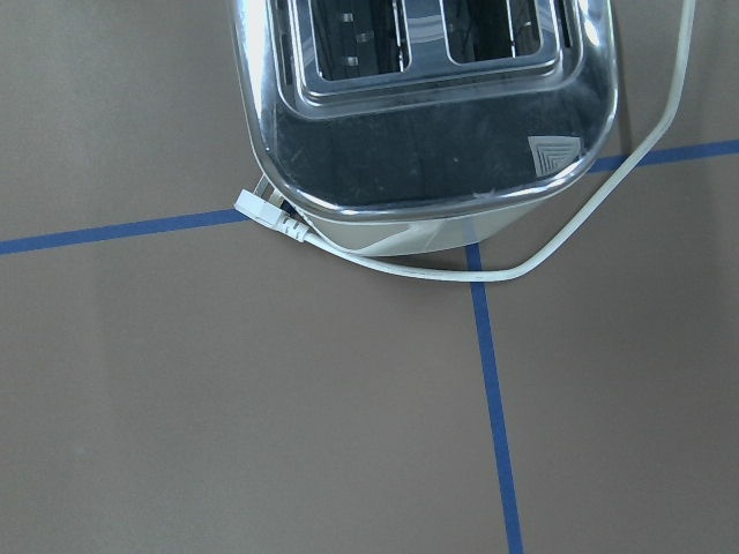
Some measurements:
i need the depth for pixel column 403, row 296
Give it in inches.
Looks like 15.7 inches.
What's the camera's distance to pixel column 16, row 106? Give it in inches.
I'd estimate 16.4 inches.
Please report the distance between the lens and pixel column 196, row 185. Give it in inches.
Depth: 16.1 inches.
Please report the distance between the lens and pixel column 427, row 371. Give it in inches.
Roughly 15.5 inches from the viewpoint.
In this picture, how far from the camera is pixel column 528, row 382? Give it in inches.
Its depth is about 15.4 inches.
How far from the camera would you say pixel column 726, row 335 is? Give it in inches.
Roughly 15.3 inches.
